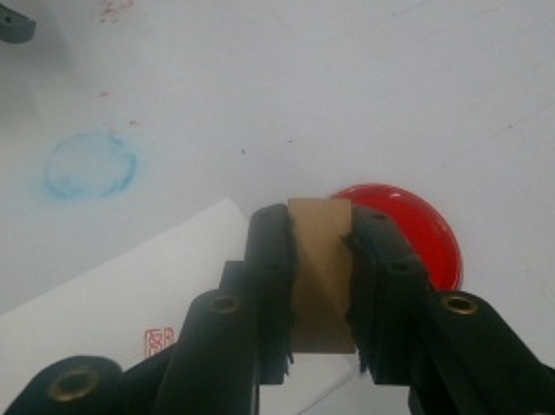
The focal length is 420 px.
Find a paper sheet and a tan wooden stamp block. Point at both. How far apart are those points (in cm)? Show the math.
Paper sheet: at (109, 315), depth ≈ 19.1 cm
Tan wooden stamp block: at (319, 276), depth ≈ 9.5 cm
Difference across the image ≈ 9.3 cm
Depth difference = 19.1 - 9.5 = 9.6 cm
Total distance = √(difference across the image² + depth difference²) = √(9.3² + 9.6²) = 13.4 cm
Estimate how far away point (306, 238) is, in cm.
9.6
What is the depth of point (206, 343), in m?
0.063
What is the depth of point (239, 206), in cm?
22.2
